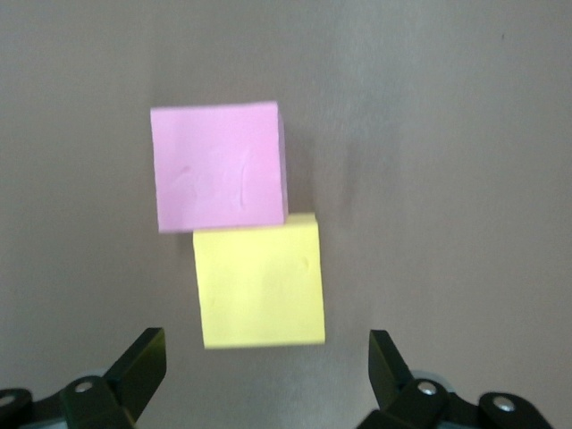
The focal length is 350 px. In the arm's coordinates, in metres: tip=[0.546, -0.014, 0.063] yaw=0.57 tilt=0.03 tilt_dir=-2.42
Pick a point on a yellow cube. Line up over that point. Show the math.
Yellow cube: pixel (260, 282)
Spot straight below the gripper: (269, 337)
Error right in the picture ~ -0.004 m
Error up in the picture ~ 0.029 m
Picture right, in the arm's axes = (cos(yaw), sin(yaw)) = (cos(0.57), sin(0.57)) = (0.842, 0.540)
Picture up, in the arm's axes = (-sin(yaw), cos(yaw)) = (-0.540, 0.842)
Move = error right * picture right + error up * picture up = -0.004 * (0.842, 0.540) + 0.029 * (-0.540, 0.842) = (-0.019, 0.022) m
Target = tip + move = (0.546, -0.014) + (-0.019, 0.022) = (0.527, 0.008) m
Distance to move = sqrt((-0.019)**2 + 0.022**2) = 0.029 m
Lined up before moving (within 0.02 m)? 0.029 >= 0.02, so no
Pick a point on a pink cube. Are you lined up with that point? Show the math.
Pink cube: pixel (221, 166)
Spot straight below the gripper: (269, 337)
Error right in the picture ~ -0.021 m
Error up in the picture ~ 0.087 m
Picture right, in the arm's axes = (cos(yaw), sin(yaw)) = (cos(0.57), sin(0.57)) = (0.842, 0.540)
Picture up, in the arm's axes = (-sin(yaw), cos(yaw)) = (-0.540, 0.842)
Move = error right * picture right + error up * picture up = -0.021 * (0.842, 0.540) + 0.087 * (-0.540, 0.842) = (-0.065, 0.062) m
Target = tip + move = (0.546, -0.014) + (-0.065, 0.062) = (0.481, 0.048) m
Distance to move = sqrt((-0.065)**2 + 0.062**2) = 0.090 m
Lined up (within 0.02 m)? 0.090 >= 0.02, so no
